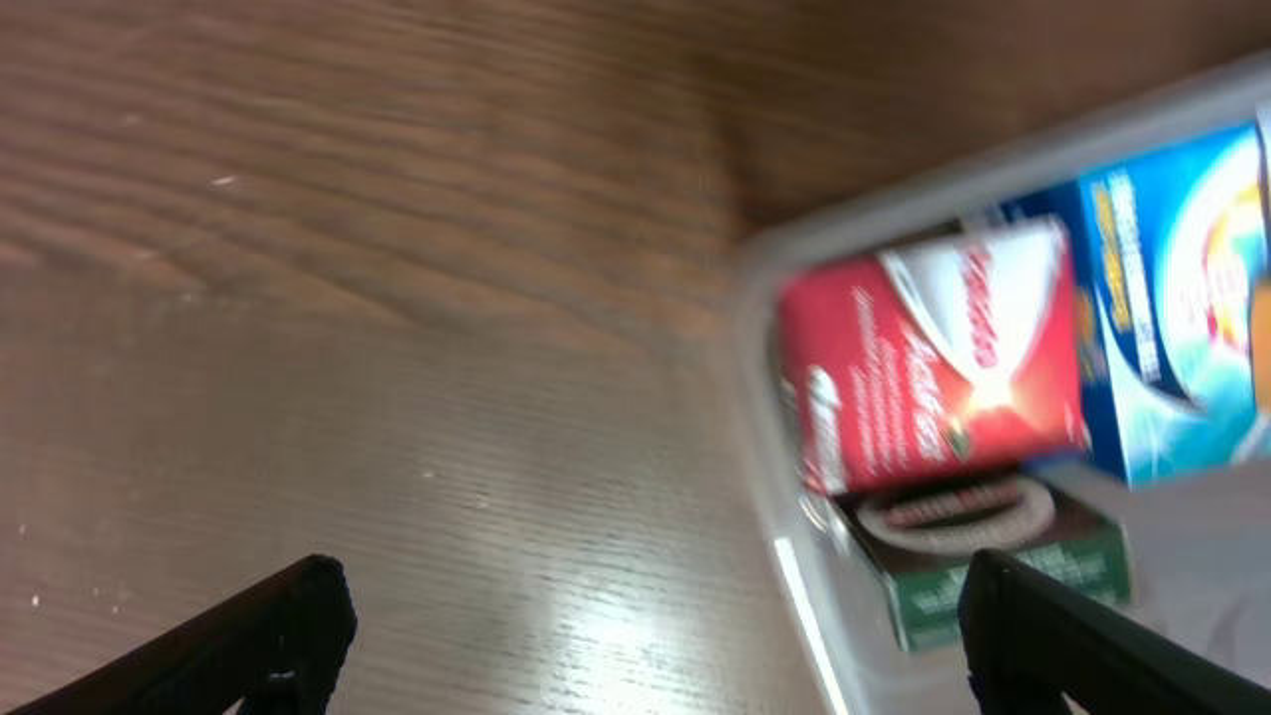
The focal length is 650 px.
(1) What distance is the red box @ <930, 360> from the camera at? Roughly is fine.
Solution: around 19 cm
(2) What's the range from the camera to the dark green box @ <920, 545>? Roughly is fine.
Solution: around 18 cm
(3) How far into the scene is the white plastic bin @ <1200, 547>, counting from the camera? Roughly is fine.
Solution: around 23 cm
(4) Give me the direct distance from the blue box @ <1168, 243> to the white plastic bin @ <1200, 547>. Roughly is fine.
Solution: around 12 cm
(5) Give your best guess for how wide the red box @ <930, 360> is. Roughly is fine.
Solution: around 8 cm
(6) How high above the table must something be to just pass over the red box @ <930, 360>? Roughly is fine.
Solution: around 4 cm
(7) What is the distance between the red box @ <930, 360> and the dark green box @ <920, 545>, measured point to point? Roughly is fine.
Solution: around 5 cm
